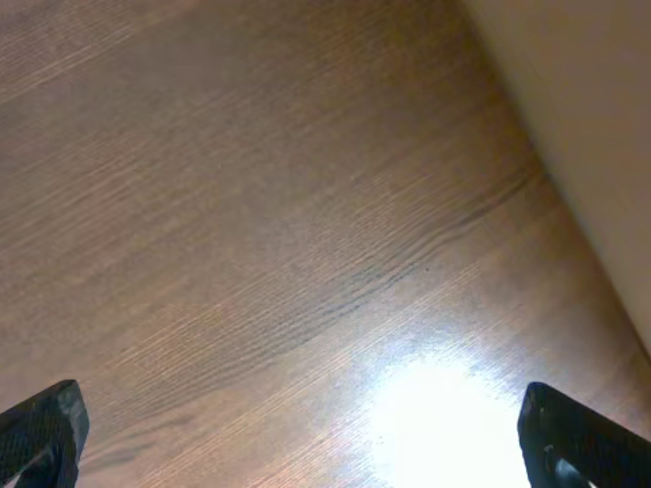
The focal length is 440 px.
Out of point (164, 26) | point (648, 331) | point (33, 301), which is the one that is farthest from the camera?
point (648, 331)

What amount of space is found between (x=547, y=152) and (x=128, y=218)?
361 mm

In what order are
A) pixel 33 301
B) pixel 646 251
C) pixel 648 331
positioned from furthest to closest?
pixel 648 331 → pixel 646 251 → pixel 33 301

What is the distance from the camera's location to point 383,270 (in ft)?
1.214

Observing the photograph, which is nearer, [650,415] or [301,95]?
[301,95]

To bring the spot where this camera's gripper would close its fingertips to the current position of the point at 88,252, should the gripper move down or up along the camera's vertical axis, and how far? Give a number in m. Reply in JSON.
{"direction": "up", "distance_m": 0.028}

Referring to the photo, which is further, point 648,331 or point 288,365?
point 648,331

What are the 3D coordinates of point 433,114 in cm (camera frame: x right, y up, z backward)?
(9.2, 11.2, -38.3)

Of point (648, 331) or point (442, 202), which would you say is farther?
point (648, 331)

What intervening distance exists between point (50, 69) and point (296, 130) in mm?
189

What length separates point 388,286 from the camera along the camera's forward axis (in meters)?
0.371

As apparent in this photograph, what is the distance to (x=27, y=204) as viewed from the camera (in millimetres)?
310

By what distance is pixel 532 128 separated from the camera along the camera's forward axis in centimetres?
40.2

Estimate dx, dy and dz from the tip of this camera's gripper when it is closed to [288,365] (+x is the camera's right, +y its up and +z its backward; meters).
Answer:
(-0.025, -0.062, -0.256)

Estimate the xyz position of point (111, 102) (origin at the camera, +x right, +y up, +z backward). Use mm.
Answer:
(-162, 108, -324)

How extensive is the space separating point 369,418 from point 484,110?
0.283 meters

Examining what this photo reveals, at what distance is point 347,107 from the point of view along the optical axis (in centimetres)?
36.6

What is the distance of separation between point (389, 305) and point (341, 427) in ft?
0.352

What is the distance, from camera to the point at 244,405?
0.343 meters

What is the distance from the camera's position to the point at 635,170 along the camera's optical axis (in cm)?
34.1

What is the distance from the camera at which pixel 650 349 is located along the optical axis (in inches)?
16.66

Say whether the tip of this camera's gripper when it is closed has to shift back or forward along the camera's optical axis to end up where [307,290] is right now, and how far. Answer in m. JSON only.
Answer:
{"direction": "forward", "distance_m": 0.261}

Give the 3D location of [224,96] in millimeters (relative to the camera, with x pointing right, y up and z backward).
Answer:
(-80, 116, -343)

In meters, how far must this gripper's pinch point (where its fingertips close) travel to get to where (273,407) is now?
0.273

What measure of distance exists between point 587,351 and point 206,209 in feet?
1.192

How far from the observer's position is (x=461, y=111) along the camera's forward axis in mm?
389
